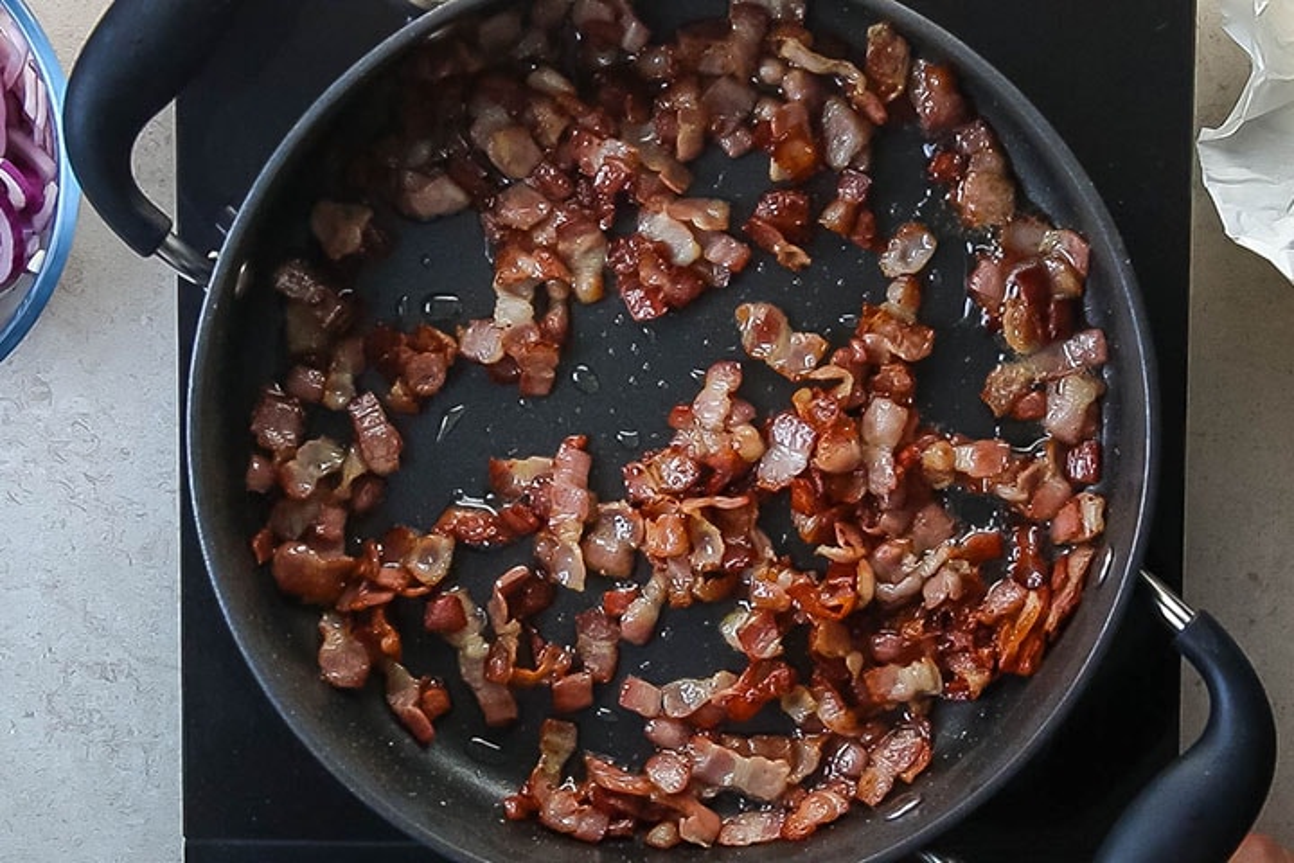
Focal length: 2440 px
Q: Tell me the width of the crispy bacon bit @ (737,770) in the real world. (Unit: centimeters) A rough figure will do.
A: roughly 1 cm
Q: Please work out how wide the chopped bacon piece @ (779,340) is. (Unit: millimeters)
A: About 14 mm across.
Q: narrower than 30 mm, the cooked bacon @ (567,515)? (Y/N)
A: Y
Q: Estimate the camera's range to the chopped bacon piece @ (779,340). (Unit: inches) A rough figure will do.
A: Roughly 30 in.
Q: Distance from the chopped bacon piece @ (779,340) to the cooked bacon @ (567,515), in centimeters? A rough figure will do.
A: 9 cm or so.
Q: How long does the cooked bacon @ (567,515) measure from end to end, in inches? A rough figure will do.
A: It's 2 in long.
